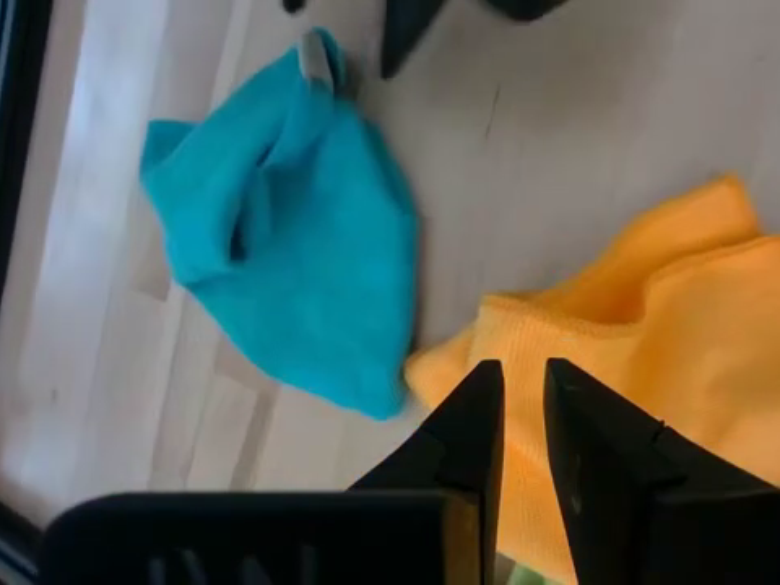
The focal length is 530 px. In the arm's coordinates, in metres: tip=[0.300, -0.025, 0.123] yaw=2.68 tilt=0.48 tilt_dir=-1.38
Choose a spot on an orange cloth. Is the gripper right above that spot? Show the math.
Orange cloth: pixel (727, 322)
Spot straight below the gripper: (583, 348)
Error right in the picture: about 0.055 m
Error up in the picture: about 0.012 m
Picture right, in the arm's axes = (cos(yaw), sin(yaw)) = (cos(2.68), sin(2.68)) = (-0.895, 0.445)
Picture up, in the arm's axes = (-sin(yaw), cos(yaw)) = (-0.445, -0.895)
Move = error right * picture right + error up * picture up = 0.055 * (-0.895, 0.445) + 0.012 * (-0.445, -0.895) = (-0.055, 0.014) m
Target = tip + move = (0.300, -0.025) + (-0.055, 0.014) = (0.245, -0.011) m
Length of the move = sqrt((-0.055)^2 + 0.014^2) = 0.057 m
Lined up (within 0.02 m)? 0.057 >= 0.02, so no
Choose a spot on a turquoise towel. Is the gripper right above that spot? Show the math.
Turquoise towel: pixel (275, 184)
Spot straight below the gripper: (583, 348)
Error right in the picture: about -0.134 m
Error up in the picture: about 0.075 m
Picture right, in the arm's axes = (cos(yaw), sin(yaw)) = (cos(2.68), sin(2.68)) = (-0.895, 0.445)
Picture up, in the arm's axes = (-sin(yaw), cos(yaw)) = (-0.445, -0.895)
Move = error right * picture right + error up * picture up = -0.134 * (-0.895, 0.445) + 0.075 * (-0.445, -0.895) = (0.087, -0.127) m
Target = tip + move = (0.300, -0.025) + (0.087, -0.127) = (0.387, -0.152) m
Length of the move = sqrt(0.087^2 + (-0.127)^2) = 0.154 m
Lined up (within 0.02 m)? 0.154 >= 0.02, so no
